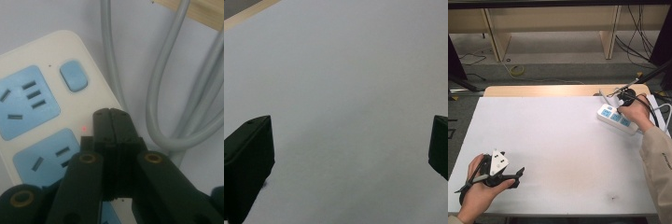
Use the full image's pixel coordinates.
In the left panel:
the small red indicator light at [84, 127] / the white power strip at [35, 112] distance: 3 cm
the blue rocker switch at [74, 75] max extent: 2 cm
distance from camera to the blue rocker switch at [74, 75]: 12 cm
